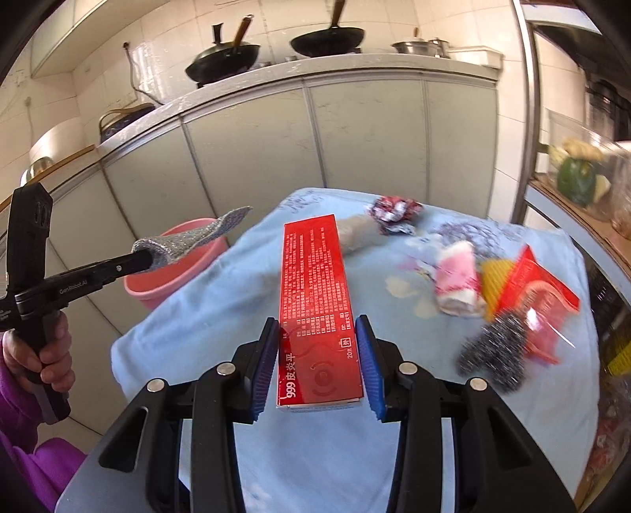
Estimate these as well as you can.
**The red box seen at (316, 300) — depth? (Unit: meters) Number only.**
0.126

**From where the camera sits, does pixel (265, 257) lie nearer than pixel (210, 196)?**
Yes

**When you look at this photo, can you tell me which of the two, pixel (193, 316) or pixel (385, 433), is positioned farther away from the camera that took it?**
pixel (193, 316)

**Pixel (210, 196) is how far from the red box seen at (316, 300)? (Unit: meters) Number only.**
0.767

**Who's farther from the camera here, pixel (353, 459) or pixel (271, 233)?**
pixel (271, 233)

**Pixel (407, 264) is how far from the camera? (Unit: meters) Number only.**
0.279

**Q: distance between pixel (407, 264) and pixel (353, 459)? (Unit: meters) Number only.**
0.220

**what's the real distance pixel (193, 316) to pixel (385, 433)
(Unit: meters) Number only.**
0.246

